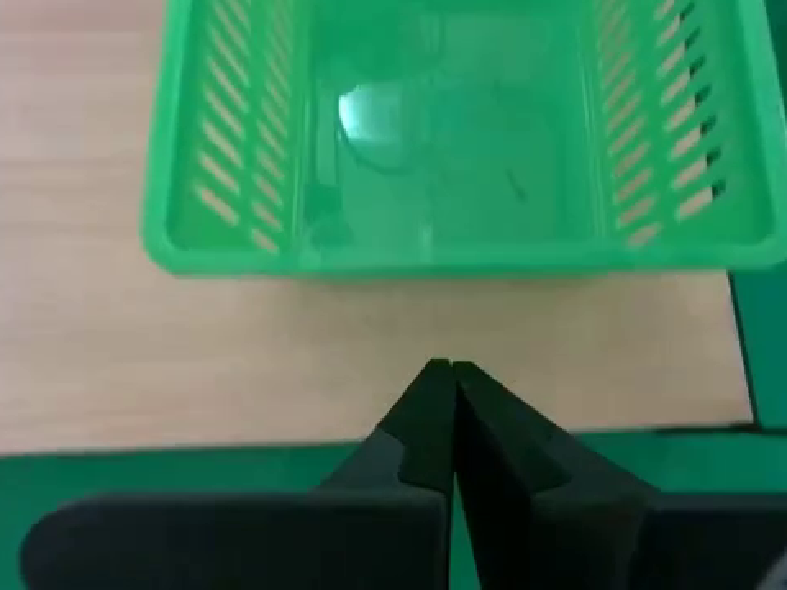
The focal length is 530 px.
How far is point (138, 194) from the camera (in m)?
0.155
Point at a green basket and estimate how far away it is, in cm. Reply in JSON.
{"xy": [400, 136], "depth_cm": 16.4}
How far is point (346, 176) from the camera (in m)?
0.161
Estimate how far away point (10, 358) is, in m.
0.144
